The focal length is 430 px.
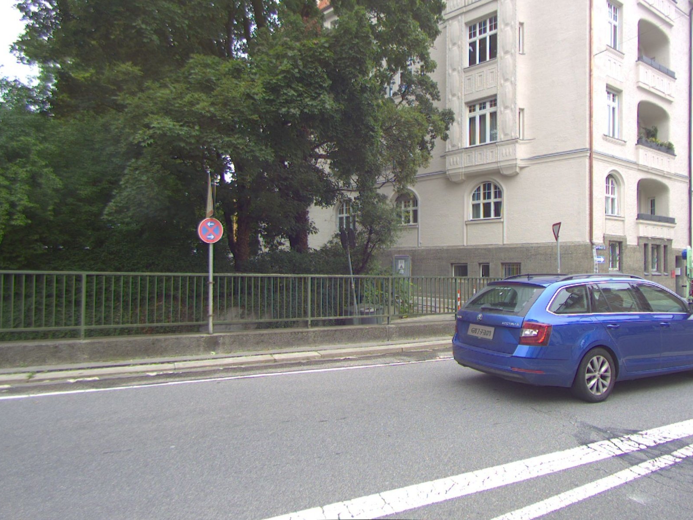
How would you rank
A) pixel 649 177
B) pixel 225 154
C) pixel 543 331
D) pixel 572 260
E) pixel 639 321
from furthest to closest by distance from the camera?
pixel 649 177 → pixel 572 260 → pixel 225 154 → pixel 639 321 → pixel 543 331

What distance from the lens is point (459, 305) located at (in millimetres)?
5254

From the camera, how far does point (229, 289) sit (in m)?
14.0

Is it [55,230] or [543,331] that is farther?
[55,230]

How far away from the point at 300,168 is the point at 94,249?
21.3 ft

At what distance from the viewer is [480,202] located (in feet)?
71.6

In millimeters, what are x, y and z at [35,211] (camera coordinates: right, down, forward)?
(-7564, -1142, 10955)

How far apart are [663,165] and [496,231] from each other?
994cm

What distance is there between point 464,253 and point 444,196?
10.6 feet

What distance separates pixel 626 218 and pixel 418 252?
10409mm

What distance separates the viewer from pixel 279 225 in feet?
48.7

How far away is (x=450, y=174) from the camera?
72.4 feet

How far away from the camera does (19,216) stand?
9692 mm

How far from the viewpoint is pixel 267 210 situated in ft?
39.1

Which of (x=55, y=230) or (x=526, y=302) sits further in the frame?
(x=55, y=230)

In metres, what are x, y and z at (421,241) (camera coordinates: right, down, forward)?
(4.26, -1.00, 23.75)

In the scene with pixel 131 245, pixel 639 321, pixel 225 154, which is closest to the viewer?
pixel 639 321

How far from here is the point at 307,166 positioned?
1641 cm

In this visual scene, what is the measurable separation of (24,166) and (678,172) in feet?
94.6

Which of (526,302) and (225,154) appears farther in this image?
(225,154)

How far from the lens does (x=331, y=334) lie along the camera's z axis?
27.2ft

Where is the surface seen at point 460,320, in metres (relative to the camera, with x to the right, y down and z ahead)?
(1.42, 0.72, 5.21)

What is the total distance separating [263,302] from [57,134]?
707 cm
